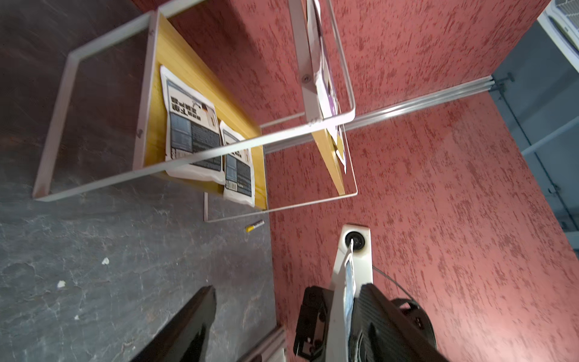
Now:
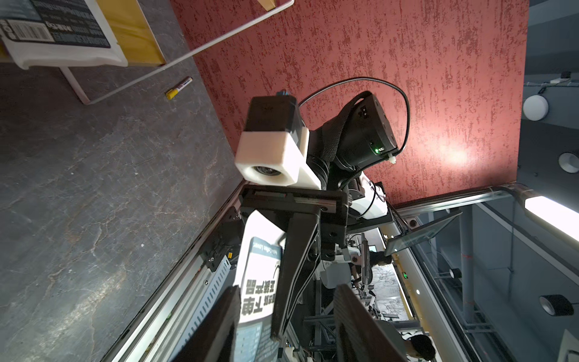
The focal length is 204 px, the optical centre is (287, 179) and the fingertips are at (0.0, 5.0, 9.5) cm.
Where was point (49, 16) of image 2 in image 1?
[239, 181]
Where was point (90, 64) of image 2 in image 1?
[242, 202]
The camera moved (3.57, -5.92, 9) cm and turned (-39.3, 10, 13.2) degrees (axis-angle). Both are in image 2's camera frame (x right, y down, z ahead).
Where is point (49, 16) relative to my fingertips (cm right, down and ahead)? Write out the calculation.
In image 1: (239, 181)
Lens distortion: small
Without the rotation = (239, 181) rotated by (39.3, -10, -13.2) degrees = (162, 33)
Disparity in x = 162 - 49 = 113 px
Pixels from centre = 162 - 287 = -125 px
Depth = (focal length * move right - pixels from centre * move ahead) / disparity = (204 * 3.57 - (-125) * 9) / 113 = (728.28 - (-1125)) / 113 = 1853.28 / 113 = 16.4 cm
Right of the camera ≈ -19.2 cm
Down from the camera ≈ -12.3 cm
Offset = (right, down, depth) - fingertips = (-19.2, -12.3, 16.4) - (0.0, 5.0, 9.5) = (-19.2, -17.3, 6.9) cm
Would the fingertips close on that exact spot? no
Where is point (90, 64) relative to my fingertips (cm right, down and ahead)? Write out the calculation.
In image 1: (242, 202)
Lens distortion: small
Without the rotation = (242, 202) rotated by (39.3, -10, -13.2) degrees = (180, 63)
Disparity in x = 180 - 90 = 90 px
Pixels from centre = 180 - 287 = -107 px
Depth = (focal length * move right - pixels from centre * move ahead) / disparity = (204 * 3.57 - (-107) * 9) / 90 = (728.28 - (-963)) / 90 = 1691.28 / 90 = 18.8 cm
Right of the camera ≈ -18.2 cm
Down from the camera ≈ -10.0 cm
Offset = (right, down, depth) - fingertips = (-18.2, -10.0, 18.8) - (0.0, 5.0, 9.5) = (-18.2, -15.0, 9.3) cm
Would the fingertips close on that exact spot? no
